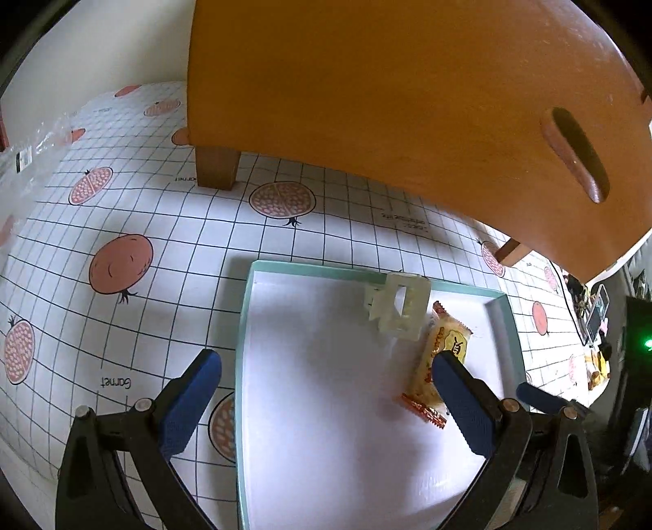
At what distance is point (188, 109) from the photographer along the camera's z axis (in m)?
0.07

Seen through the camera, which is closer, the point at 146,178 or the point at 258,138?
the point at 258,138

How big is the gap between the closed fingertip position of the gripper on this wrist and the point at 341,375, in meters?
0.07

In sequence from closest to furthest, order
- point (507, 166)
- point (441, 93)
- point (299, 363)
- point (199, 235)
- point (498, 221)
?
point (441, 93)
point (507, 166)
point (498, 221)
point (299, 363)
point (199, 235)

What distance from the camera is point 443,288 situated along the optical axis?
234 mm

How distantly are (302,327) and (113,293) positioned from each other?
167mm

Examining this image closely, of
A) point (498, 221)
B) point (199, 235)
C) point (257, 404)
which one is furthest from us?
point (199, 235)

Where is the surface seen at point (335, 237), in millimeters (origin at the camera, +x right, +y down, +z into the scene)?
(10, -43, 248)

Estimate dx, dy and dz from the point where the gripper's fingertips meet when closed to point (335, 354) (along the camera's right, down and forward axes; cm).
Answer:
(0.8, 2.3, 5.9)

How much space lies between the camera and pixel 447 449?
0.17 meters

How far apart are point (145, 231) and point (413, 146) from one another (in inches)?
9.11

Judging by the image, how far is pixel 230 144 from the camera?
0.295ft

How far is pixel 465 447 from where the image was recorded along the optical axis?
0.574 ft

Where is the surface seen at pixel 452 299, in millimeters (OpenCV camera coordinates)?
(140, 21, 249)

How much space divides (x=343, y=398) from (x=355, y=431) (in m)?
0.03

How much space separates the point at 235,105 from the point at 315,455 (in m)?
0.21

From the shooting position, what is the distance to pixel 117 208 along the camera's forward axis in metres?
0.19

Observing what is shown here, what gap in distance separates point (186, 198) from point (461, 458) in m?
0.38

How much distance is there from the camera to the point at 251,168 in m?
0.27

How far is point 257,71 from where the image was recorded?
6.2cm

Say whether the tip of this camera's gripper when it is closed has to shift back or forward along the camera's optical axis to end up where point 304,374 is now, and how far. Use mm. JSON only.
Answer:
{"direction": "forward", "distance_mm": 44}

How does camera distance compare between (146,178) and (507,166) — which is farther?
(146,178)

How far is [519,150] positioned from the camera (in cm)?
7.7

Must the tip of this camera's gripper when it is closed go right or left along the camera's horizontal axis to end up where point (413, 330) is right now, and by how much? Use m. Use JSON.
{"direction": "right", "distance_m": 0.072}

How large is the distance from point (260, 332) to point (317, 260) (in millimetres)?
86

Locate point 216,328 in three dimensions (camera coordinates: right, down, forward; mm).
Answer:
(-82, 36, 174)

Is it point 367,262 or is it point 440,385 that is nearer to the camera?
point 440,385
